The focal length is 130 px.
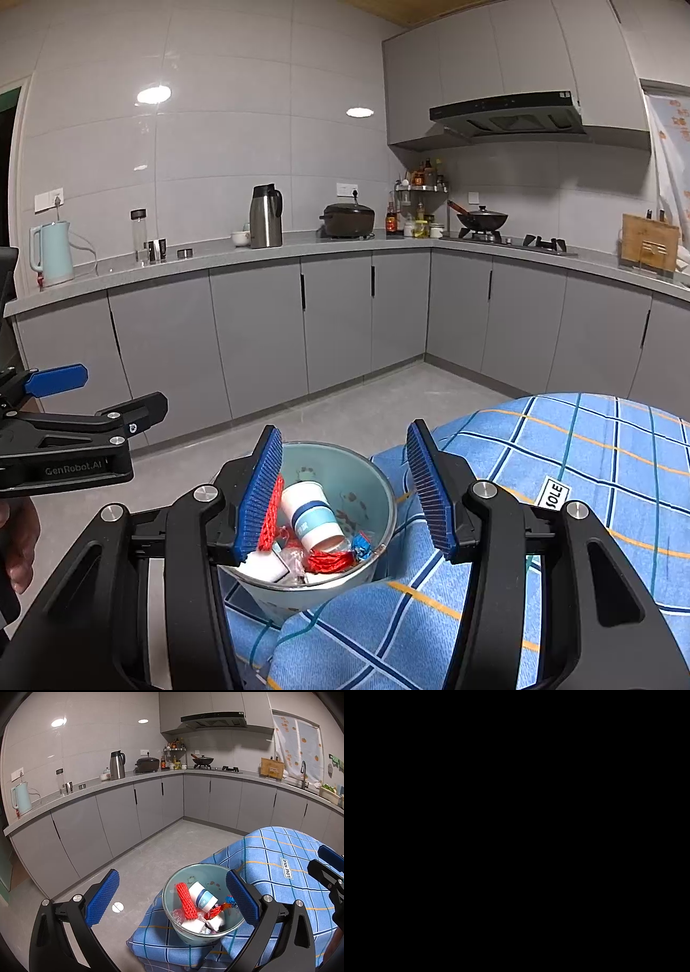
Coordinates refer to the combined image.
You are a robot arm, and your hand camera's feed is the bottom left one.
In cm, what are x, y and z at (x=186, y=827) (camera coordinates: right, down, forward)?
(20.0, -9.1, 188.2)

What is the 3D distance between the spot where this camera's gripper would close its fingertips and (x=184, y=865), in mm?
1130

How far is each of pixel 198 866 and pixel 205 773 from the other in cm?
145.4

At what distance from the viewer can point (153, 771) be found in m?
1.56

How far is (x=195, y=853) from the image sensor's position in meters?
1.37

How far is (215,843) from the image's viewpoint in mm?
1505

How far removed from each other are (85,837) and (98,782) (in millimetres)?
502

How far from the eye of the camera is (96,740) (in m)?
1.10

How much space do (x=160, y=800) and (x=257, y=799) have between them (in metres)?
1.14

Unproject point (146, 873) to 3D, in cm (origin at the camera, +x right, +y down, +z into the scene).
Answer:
(-22.7, 36.3, 114.2)

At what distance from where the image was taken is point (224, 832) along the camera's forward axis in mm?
1699

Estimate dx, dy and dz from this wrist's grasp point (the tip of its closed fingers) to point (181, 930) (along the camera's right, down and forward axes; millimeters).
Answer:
(18, 160, 86)

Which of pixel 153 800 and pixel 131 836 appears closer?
pixel 131 836

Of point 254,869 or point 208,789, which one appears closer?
point 254,869

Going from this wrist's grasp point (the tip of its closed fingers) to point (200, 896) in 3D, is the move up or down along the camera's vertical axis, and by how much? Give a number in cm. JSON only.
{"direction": "down", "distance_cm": 14.2}

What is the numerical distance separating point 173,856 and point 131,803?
0.67 meters

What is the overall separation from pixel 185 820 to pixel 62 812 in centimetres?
168.9

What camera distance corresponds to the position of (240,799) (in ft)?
4.59

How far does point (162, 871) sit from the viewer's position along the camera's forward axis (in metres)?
1.17

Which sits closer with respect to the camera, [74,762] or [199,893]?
[199,893]

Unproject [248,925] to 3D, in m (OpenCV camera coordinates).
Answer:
(0.177, 0.211, 0.214)

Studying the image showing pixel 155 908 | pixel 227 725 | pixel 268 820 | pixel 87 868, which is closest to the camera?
pixel 155 908

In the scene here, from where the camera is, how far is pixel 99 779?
1.23 m

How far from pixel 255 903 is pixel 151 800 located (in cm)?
143.3

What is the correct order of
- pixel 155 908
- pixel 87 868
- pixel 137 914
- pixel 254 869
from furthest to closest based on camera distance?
pixel 87 868, pixel 137 914, pixel 155 908, pixel 254 869

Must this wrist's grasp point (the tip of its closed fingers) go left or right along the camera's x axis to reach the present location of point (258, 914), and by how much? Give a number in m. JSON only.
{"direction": "right", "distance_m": 0.053}

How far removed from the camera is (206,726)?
1.59 meters
